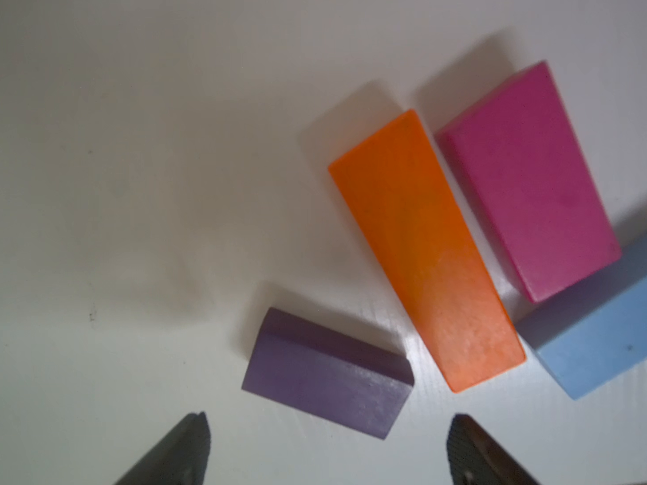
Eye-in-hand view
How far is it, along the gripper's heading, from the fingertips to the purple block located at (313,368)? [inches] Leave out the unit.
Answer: 0.7
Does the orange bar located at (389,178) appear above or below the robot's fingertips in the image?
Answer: above
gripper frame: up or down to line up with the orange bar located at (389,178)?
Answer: up
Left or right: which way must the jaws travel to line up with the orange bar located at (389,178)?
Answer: right
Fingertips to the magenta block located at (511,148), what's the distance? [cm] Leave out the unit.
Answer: 9.5
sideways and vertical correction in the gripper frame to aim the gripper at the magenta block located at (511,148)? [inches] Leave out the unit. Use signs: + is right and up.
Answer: [2.0, 3.0]
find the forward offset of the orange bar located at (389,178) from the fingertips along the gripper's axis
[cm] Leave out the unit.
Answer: 2.5
